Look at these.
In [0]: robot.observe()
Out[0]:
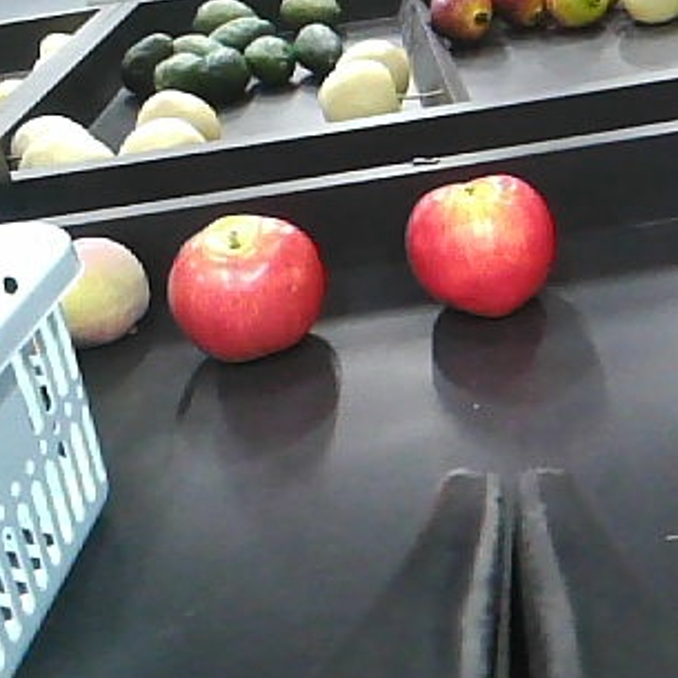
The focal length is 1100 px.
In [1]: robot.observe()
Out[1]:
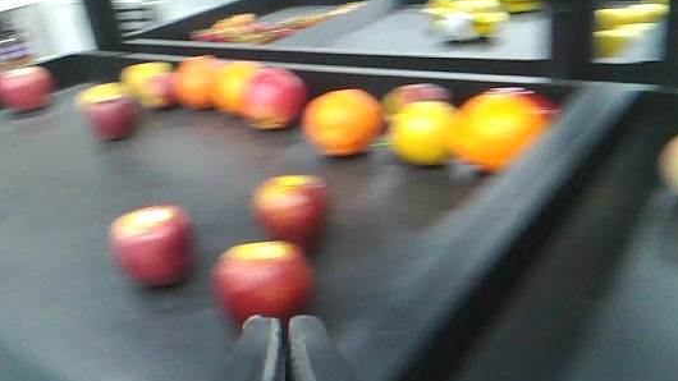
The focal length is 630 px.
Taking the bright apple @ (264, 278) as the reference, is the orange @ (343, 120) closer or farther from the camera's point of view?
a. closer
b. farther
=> b
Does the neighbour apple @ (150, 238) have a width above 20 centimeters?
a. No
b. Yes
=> a
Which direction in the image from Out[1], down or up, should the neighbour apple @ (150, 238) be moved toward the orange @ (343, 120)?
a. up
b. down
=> a
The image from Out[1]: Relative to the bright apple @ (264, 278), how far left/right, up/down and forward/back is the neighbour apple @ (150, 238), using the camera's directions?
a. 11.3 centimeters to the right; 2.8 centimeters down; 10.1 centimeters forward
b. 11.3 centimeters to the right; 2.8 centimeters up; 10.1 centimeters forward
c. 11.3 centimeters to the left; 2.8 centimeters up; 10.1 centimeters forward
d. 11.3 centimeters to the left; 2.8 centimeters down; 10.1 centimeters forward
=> c
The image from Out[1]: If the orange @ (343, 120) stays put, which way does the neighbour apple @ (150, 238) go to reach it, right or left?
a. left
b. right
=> b
